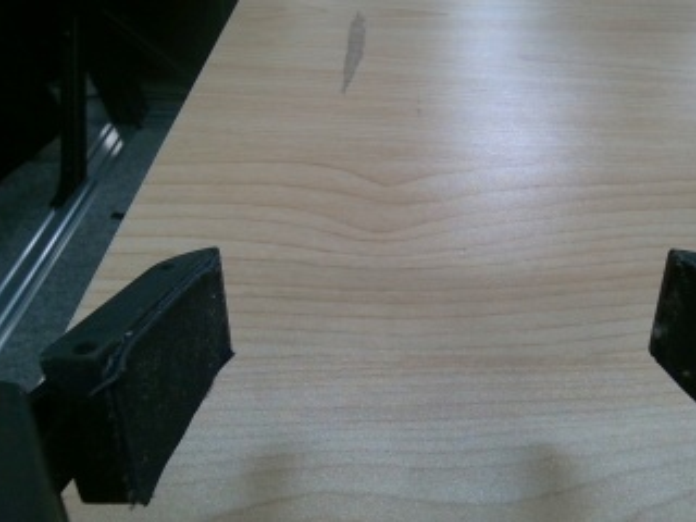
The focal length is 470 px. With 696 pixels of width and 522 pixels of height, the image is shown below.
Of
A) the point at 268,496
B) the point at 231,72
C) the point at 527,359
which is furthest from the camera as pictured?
the point at 231,72

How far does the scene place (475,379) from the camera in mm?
143

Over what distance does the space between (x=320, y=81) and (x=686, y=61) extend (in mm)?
223

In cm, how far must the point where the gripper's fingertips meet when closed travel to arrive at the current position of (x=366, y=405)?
4.8

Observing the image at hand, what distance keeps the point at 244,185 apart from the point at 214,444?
0.113 m

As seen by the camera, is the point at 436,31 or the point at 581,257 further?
the point at 436,31

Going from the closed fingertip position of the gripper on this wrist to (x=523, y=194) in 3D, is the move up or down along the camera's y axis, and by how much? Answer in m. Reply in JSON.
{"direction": "up", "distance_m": 0.036}

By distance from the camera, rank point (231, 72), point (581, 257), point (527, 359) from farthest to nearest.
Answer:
point (231, 72), point (581, 257), point (527, 359)

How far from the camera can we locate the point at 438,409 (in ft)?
0.452

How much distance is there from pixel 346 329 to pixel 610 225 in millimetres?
116

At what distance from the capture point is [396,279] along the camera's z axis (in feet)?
0.563

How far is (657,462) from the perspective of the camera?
0.122 m

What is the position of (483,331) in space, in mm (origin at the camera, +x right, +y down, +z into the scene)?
(46, 24, 154)

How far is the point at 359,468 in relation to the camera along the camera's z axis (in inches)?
5.06

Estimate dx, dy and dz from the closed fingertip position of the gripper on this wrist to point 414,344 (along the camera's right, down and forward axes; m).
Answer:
(0.002, 0.020, 0.041)

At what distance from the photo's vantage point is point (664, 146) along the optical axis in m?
0.215

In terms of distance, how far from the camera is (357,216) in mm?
195

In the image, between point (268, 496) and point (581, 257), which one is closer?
point (268, 496)

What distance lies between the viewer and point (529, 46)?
290mm

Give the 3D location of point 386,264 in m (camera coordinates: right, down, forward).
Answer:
(0.015, 0.001, 0.177)

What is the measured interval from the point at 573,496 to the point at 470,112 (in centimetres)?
18.8

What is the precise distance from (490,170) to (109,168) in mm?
1467

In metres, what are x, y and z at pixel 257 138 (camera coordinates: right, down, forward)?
(-0.043, -0.060, 0.234)

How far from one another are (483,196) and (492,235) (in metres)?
0.024

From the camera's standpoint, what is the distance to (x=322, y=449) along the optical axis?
133 millimetres

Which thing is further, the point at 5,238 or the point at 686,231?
the point at 5,238

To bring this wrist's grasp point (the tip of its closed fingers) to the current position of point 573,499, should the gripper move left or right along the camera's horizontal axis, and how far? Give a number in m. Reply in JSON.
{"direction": "right", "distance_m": 0.039}
